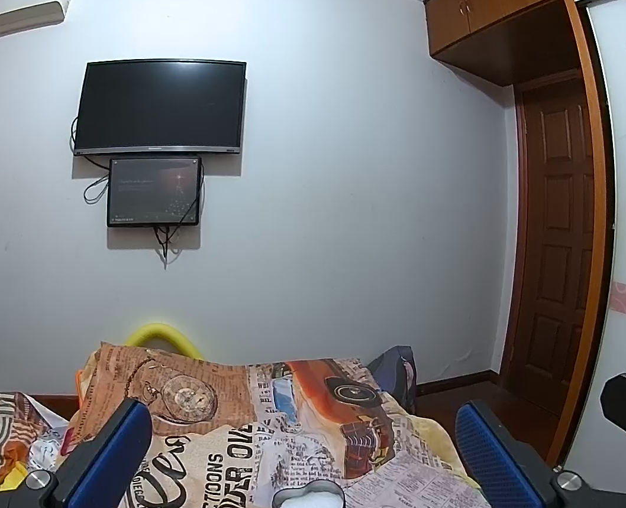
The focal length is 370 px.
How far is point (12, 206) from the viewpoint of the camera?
1213 mm

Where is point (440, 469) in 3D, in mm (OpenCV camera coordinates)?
(222, 359, 510)

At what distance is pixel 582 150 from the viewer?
158.6 cm

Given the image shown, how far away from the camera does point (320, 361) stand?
102.4 cm

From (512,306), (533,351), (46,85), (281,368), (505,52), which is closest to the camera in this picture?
(281,368)

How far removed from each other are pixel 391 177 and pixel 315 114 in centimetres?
50.6

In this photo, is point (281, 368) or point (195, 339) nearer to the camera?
point (281, 368)

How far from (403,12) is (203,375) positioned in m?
2.204

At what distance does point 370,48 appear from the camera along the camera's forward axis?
175.9cm

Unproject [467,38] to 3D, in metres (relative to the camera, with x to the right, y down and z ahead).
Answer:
(0.819, -1.179, 1.572)

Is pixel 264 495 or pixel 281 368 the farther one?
pixel 281 368

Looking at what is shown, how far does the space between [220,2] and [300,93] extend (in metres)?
0.660

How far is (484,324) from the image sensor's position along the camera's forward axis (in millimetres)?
2168

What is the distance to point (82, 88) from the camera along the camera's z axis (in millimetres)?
1231

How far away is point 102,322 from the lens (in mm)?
1396

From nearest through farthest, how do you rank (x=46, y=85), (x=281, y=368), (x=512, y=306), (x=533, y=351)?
(x=281, y=368), (x=46, y=85), (x=533, y=351), (x=512, y=306)

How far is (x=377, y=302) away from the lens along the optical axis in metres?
1.861

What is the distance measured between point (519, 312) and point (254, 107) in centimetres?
194.2

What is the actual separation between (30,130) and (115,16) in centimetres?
68.1

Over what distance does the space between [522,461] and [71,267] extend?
1.683 metres

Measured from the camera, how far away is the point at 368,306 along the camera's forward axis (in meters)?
1.844

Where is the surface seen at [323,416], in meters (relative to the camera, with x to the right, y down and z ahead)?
(0.027, 0.377, 0.785)
